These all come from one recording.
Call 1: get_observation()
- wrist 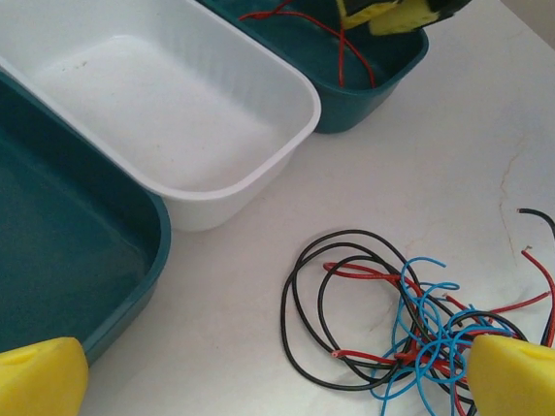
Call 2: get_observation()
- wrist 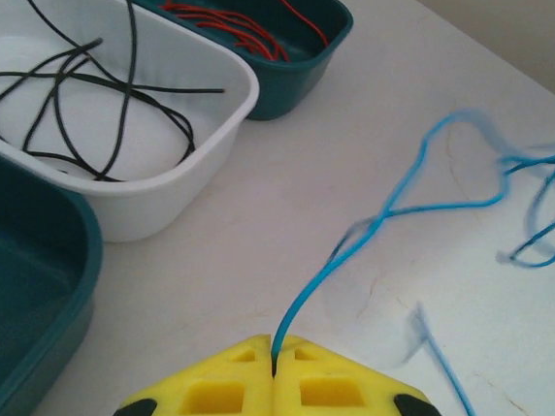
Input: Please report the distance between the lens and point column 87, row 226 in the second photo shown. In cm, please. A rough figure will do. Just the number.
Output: 16
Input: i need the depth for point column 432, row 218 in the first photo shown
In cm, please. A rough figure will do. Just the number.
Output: 34
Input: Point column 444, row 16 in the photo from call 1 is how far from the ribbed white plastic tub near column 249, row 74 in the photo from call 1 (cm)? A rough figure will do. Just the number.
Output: 16
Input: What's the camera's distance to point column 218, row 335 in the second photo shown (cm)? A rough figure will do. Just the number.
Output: 21
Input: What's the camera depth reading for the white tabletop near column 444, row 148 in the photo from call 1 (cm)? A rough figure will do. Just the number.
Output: 39
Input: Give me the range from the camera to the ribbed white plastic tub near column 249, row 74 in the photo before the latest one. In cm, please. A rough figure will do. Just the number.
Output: 33
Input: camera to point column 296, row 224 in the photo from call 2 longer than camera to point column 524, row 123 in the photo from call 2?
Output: nope
